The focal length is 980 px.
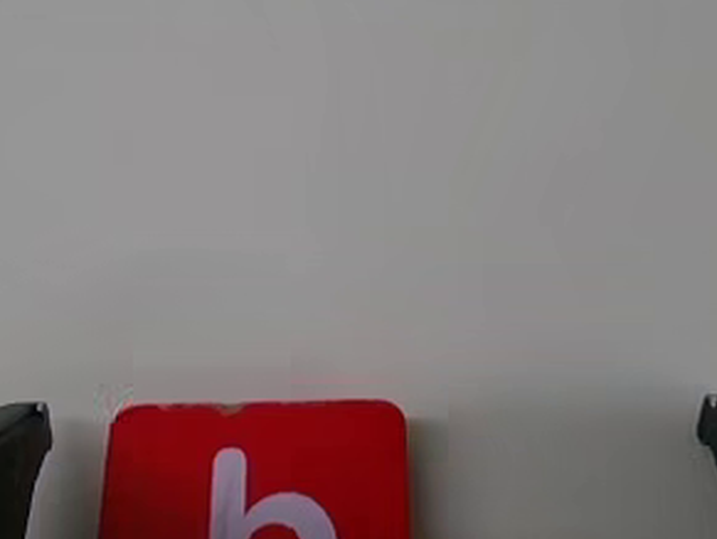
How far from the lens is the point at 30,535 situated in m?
0.098

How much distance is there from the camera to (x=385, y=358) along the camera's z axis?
11.8 centimetres

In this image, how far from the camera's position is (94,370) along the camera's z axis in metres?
0.118

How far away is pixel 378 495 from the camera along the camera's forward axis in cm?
9.7
